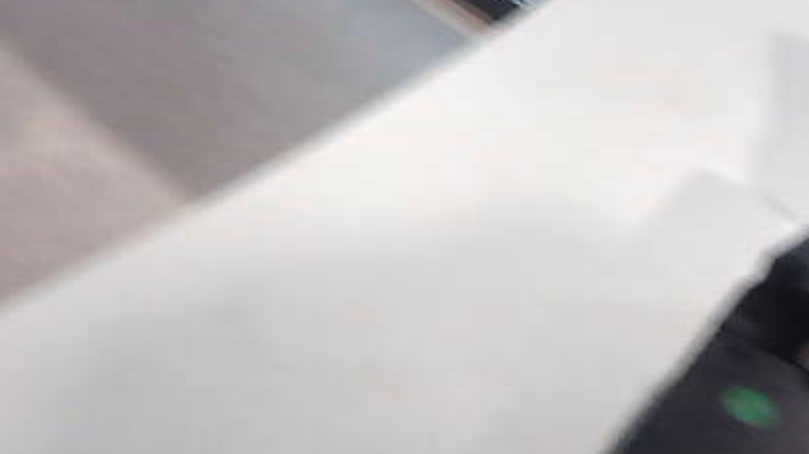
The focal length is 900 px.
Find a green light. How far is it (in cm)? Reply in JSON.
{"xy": [748, 405], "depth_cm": 20.4}
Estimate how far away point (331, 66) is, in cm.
141.4
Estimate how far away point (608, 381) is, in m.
0.237
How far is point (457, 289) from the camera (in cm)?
24.3
